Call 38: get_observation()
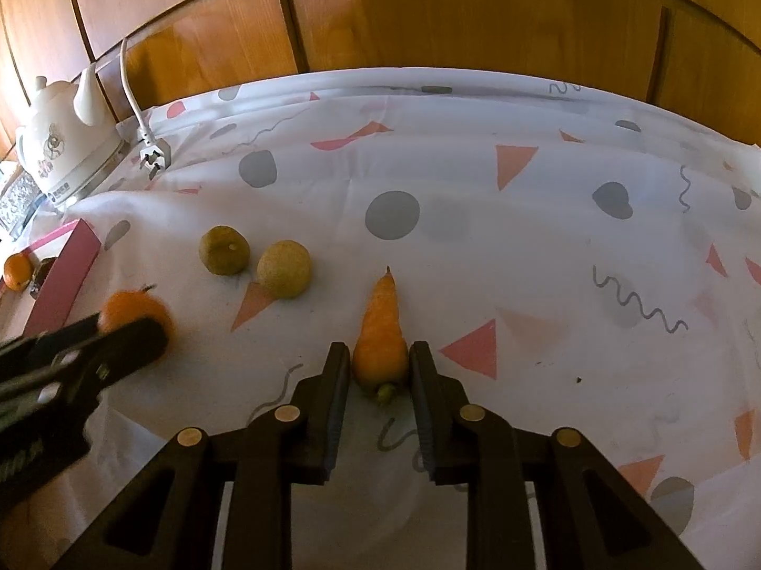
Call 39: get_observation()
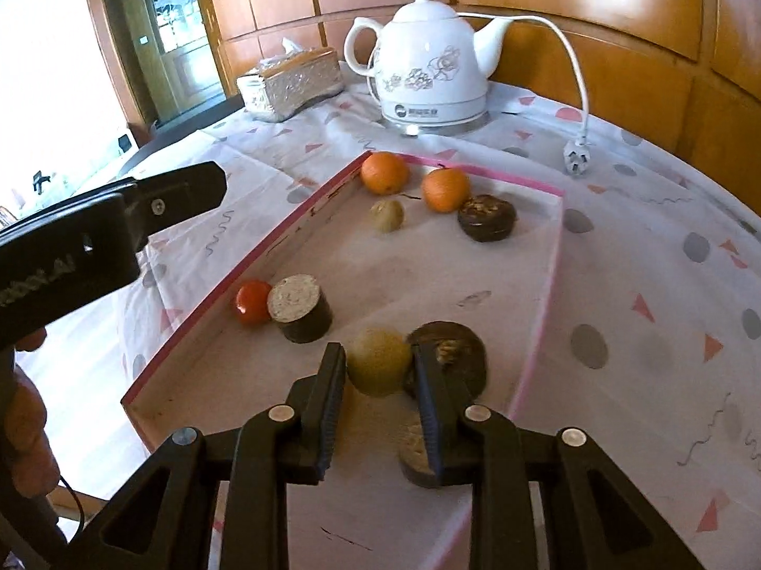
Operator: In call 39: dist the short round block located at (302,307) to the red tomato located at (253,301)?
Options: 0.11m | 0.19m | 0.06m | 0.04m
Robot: 0.04m
